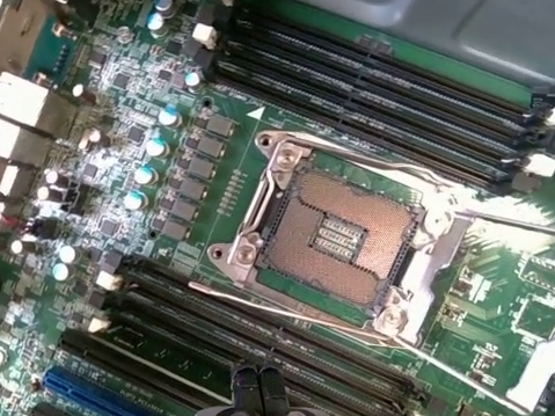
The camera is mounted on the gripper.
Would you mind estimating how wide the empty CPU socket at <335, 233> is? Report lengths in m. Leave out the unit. 0.058
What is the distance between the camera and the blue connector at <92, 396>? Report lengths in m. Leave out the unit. 0.213
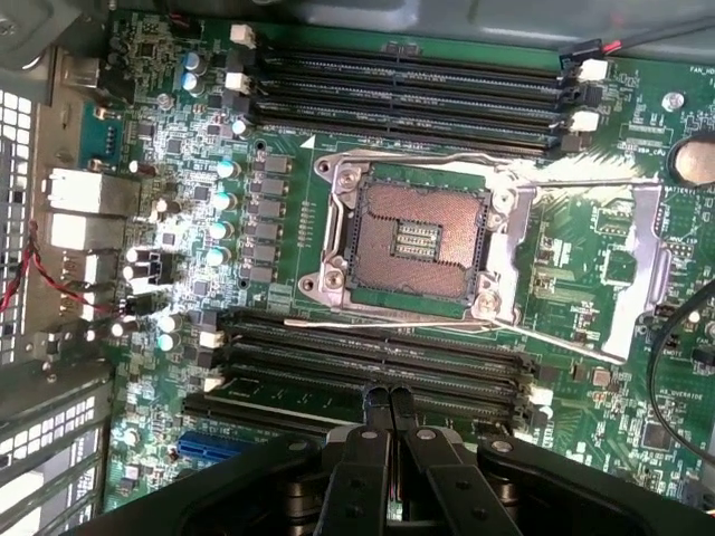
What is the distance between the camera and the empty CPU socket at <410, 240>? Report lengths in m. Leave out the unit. 0.201
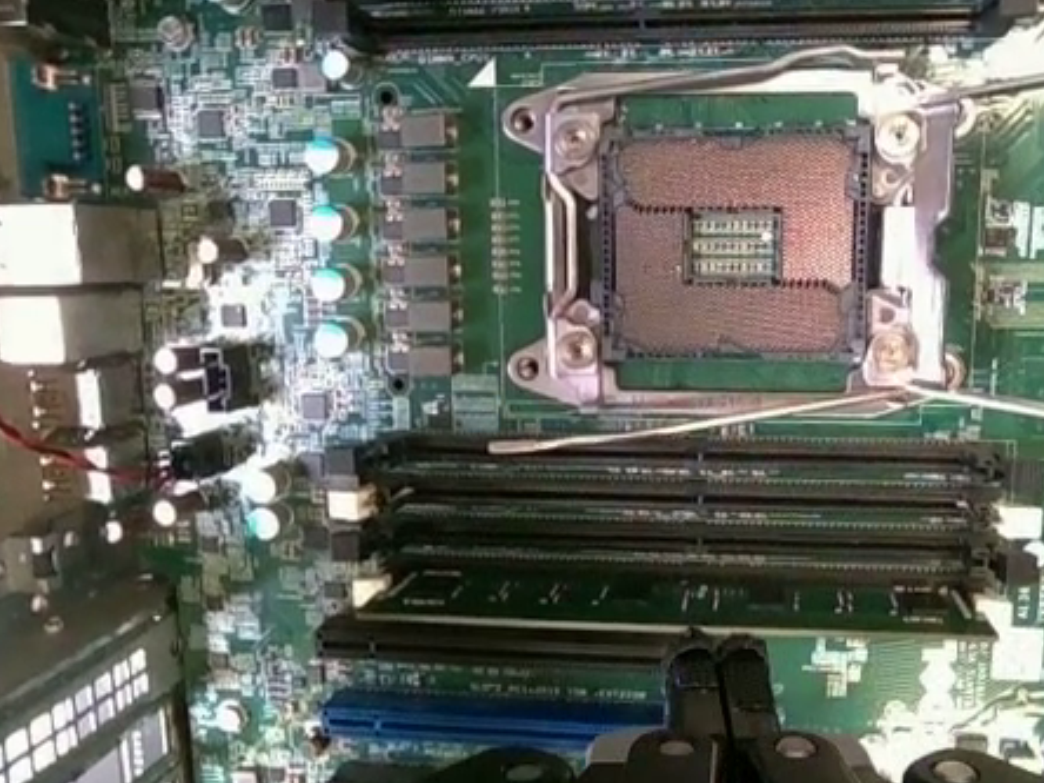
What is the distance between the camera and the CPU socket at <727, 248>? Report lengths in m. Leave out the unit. 0.206
